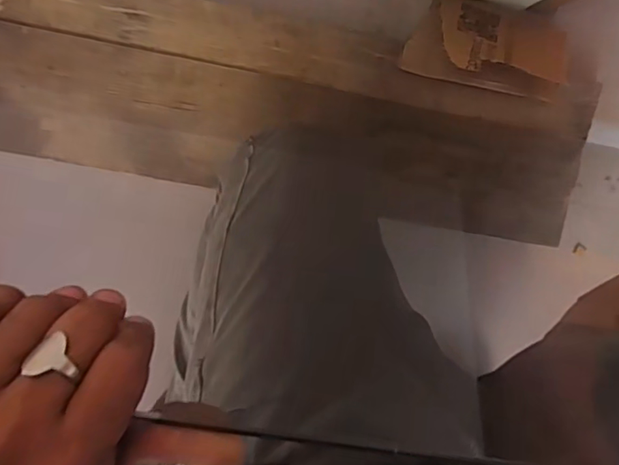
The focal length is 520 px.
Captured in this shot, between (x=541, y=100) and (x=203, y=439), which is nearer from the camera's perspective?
(x=203, y=439)

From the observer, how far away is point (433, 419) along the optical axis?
435mm

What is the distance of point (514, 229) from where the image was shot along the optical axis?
665 millimetres

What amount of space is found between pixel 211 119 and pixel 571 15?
18.97 inches

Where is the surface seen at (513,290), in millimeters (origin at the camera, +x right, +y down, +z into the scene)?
(271, 76, 689)

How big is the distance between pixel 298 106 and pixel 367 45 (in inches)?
4.51

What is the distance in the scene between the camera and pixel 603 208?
687mm

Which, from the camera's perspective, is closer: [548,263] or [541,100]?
[541,100]

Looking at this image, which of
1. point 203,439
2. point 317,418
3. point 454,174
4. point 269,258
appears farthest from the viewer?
point 454,174

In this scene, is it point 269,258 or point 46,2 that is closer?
point 269,258

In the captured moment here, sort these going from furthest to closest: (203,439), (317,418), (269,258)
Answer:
(269,258)
(317,418)
(203,439)

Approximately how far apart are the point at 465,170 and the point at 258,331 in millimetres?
350

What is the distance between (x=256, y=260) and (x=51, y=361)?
0.865 ft

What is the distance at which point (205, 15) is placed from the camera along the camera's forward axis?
0.61 meters

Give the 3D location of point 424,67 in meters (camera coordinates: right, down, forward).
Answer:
(0.141, -0.202, 0.611)

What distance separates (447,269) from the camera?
25.72 inches

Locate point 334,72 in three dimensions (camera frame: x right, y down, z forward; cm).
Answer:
(3.1, -19.7, 61.9)

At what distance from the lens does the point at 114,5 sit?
1.988ft

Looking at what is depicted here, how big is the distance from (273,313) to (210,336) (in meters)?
0.07

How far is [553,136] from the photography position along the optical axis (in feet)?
2.07

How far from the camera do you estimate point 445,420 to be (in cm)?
43.7

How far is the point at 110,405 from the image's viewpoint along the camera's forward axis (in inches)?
8.52

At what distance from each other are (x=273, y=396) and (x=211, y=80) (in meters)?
0.38
